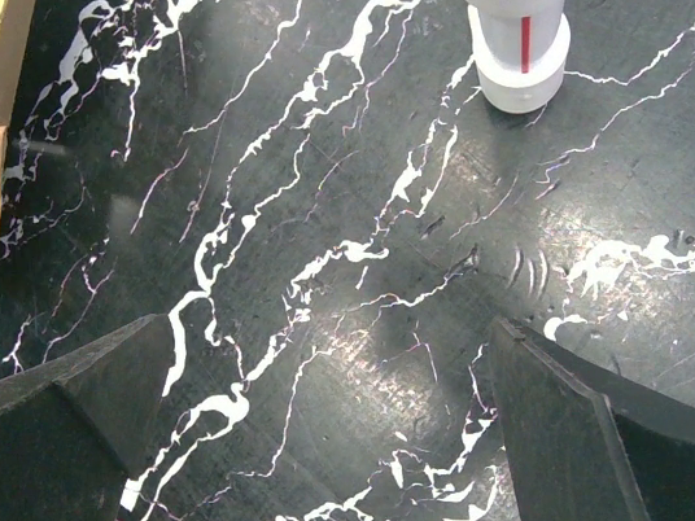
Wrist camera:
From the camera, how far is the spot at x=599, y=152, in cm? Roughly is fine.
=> 24 centimetres
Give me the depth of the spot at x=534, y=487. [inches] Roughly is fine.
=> 4 inches
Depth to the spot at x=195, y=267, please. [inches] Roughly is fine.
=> 11 inches
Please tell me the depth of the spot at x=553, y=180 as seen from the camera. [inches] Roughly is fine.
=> 9 inches
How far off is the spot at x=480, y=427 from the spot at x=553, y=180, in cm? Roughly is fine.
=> 11 centimetres
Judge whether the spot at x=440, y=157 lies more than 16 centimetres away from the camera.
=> yes
